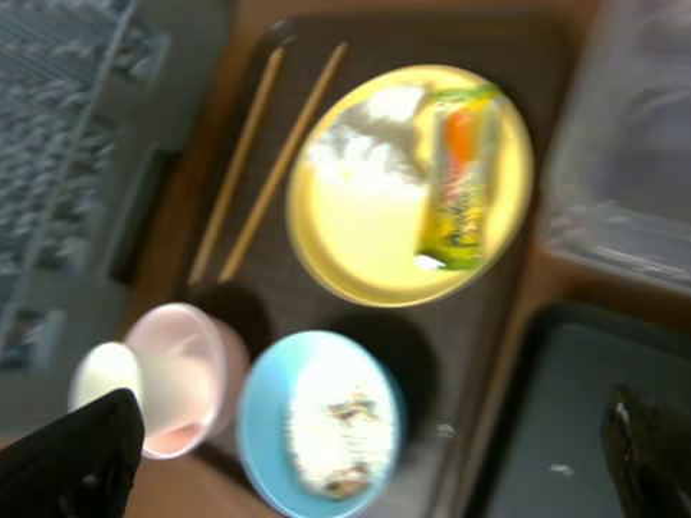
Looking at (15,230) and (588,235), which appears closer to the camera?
(588,235)

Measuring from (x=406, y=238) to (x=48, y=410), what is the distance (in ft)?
1.273

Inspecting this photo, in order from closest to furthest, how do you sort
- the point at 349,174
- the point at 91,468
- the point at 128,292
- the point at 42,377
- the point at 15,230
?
1. the point at 91,468
2. the point at 349,174
3. the point at 42,377
4. the point at 128,292
5. the point at 15,230

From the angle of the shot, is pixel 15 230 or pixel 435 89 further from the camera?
pixel 15 230

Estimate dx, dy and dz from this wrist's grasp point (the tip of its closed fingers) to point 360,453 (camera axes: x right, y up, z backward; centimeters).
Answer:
(0.7, -10.1, -23.0)

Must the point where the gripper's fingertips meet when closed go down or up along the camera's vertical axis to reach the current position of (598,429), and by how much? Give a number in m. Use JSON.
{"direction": "down", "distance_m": 0.065}

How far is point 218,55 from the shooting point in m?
0.503

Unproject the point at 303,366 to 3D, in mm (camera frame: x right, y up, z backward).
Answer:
(-31, -79, -348)

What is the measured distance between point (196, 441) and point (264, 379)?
0.076 m

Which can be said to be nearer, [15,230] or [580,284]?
[580,284]

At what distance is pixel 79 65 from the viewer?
59.1 centimetres

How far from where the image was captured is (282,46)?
45.7 centimetres

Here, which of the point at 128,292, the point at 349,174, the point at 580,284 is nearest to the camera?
the point at 580,284

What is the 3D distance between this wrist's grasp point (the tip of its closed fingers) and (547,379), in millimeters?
229

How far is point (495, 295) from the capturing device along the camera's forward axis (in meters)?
0.310

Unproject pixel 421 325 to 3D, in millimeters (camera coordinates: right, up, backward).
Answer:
(54, -48, -331)

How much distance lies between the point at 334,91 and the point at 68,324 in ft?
1.098

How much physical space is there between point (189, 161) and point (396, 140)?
0.239 metres

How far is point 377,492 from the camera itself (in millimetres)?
295

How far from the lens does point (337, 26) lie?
42.5cm

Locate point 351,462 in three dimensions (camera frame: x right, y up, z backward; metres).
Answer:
(0.005, -0.142, -0.326)

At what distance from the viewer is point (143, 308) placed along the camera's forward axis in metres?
0.481

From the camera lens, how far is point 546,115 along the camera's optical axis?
316 mm

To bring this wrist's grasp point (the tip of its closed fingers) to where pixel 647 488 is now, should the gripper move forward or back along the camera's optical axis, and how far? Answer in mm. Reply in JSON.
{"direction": "back", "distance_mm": 19}

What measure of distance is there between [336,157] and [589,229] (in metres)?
0.204

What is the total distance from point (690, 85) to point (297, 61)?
31.8 centimetres

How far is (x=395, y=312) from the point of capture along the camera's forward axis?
343 mm
